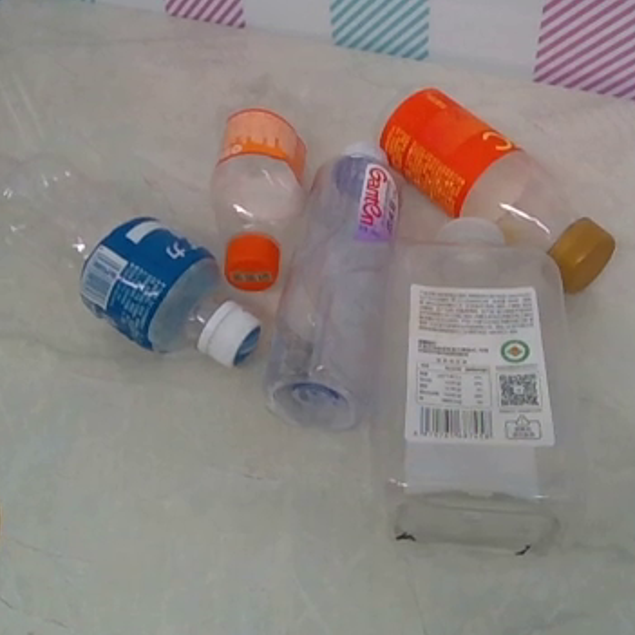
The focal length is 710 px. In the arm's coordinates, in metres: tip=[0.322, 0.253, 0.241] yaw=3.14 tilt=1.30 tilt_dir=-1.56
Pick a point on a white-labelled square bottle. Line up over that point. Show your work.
White-labelled square bottle: pixel (474, 389)
Where the gripper would land: below the picture
Offset right in the picture ≈ 0.046 m
Offset up in the picture ≈ 0.132 m
Picture right, in the arm's axes = (cos(yaw), sin(yaw)) = (cos(3.14), sin(3.14)) = (-1.000, 0.002)
Picture up, in the arm's axes = (-sin(yaw), cos(yaw)) = (-0.002, -1.000)
Move = offset right · picture right + offset up · picture up = 0.046 · (-1.000, 0.002) + 0.132 · (-0.002, -1.000) = (-0.046, -0.132) m
Target = tip + move = (0.322, 0.253) + (-0.046, -0.132) = (0.276, 0.121) m
Distance to move = √((-0.046)² + (-0.132)²) = 0.140 m
Already lined up (within 0.02 m)? 0.140 ≥ 0.02, so no
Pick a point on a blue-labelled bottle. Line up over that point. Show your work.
Blue-labelled bottle: pixel (136, 288)
Where the gripper would land: below the picture
Offset right in the picture ≈ -0.113 m
Offset up in the picture ≈ 0.197 m
Picture right, in the arm's axes = (cos(yaw), sin(yaw)) = (cos(3.14), sin(3.14)) = (-1.000, 0.002)
Picture up, in the arm's axes = (-sin(yaw), cos(yaw)) = (-0.002, -1.000)
Move = offset right · picture right + offset up · picture up = -0.113 · (-1.000, 0.002) + 0.197 · (-0.002, -1.000) = (0.113, -0.197) m
Target = tip + move = (0.322, 0.253) + (0.113, -0.197) = (0.435, 0.056) m
Distance to move = √(0.113² + (-0.197)²) = 0.227 m
Already lined up (within 0.02 m)? 0.227 ≥ 0.02, so no
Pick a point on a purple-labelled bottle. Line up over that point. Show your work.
Purple-labelled bottle: pixel (341, 308)
Where the gripper would land: below the picture
Offset right in the picture ≈ -0.011 m
Offset up in the picture ≈ 0.182 m
Picture right, in the arm's axes = (cos(yaw), sin(yaw)) = (cos(3.14), sin(3.14)) = (-1.000, 0.002)
Picture up, in the arm's axes = (-sin(yaw), cos(yaw)) = (-0.002, -1.000)
Move = offset right · picture right + offset up · picture up = -0.011 · (-1.000, 0.002) + 0.182 · (-0.002, -1.000) = (0.011, -0.182) m
Target = tip + move = (0.322, 0.253) + (0.011, -0.182) = (0.333, 0.071) m
Distance to move = √(0.011² + (-0.182)²) = 0.182 m
Already lined up (within 0.02 m)? 0.182 ≥ 0.02, so no
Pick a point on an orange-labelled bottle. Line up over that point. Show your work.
Orange-labelled bottle: pixel (471, 170)
Where the gripper would land: below the picture
Offset right in the picture ≈ 0.065 m
Offset up in the picture ≈ 0.272 m
Picture right, in the arm's axes = (cos(yaw), sin(yaw)) = (cos(3.14), sin(3.14)) = (-1.000, 0.002)
Picture up, in the arm's axes = (-sin(yaw), cos(yaw)) = (-0.002, -1.000)
Move = offset right · picture right + offset up · picture up = 0.065 · (-1.000, 0.002) + 0.272 · (-0.002, -1.000) = (-0.066, -0.272) m
Target = tip + move = (0.322, 0.253) + (-0.066, -0.272) = (0.256, -0.019) m
Distance to move = √((-0.066)² + (-0.272)²) = 0.280 m
Already lined up (within 0.02 m)? 0.280 ≥ 0.02, so no
